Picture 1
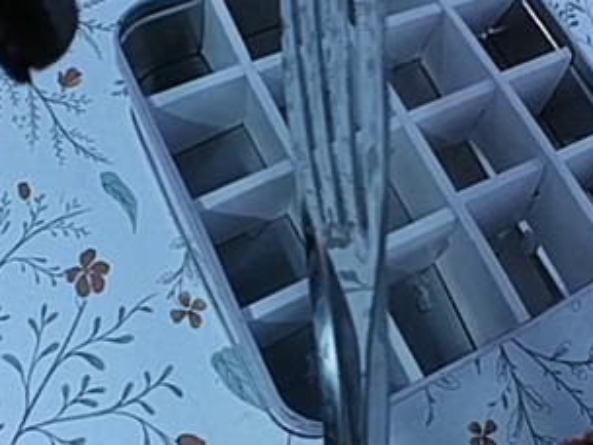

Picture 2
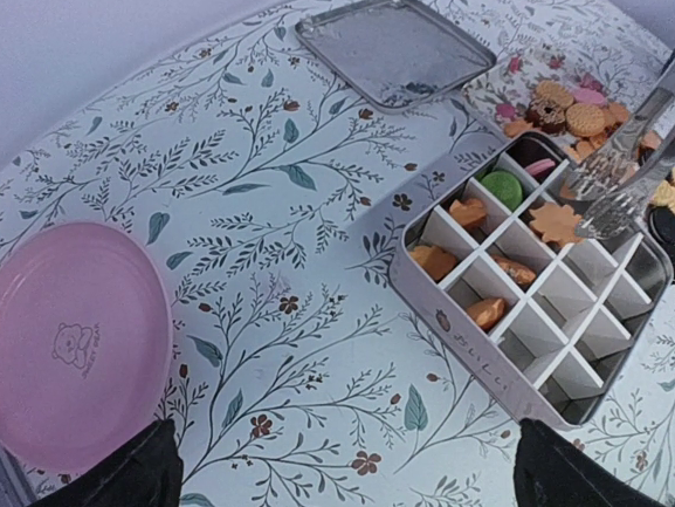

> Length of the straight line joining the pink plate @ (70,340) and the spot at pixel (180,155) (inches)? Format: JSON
{"result_in": 7.6}
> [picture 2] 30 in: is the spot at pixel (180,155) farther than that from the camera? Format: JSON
{"result": false}
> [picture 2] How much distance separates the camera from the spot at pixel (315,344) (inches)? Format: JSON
{"result_in": 11.0}
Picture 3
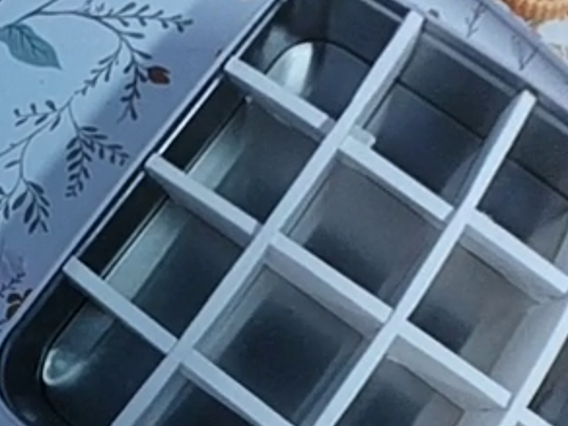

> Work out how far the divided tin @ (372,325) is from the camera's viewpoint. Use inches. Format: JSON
{"result_in": 8.0}
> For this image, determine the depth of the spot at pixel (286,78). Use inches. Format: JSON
{"result_in": 10.3}
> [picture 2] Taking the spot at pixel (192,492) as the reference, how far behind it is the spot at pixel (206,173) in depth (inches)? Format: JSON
{"result_in": 4.2}
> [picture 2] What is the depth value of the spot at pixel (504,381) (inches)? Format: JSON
{"result_in": 9.3}
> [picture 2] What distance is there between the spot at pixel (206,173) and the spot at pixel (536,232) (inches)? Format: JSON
{"result_in": 11.0}
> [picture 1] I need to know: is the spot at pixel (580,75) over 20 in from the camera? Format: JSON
{"result": false}
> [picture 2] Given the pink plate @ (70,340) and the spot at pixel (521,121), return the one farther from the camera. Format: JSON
{"result": "spot at pixel (521,121)"}
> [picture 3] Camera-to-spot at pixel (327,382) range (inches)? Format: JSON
{"result_in": 9.1}
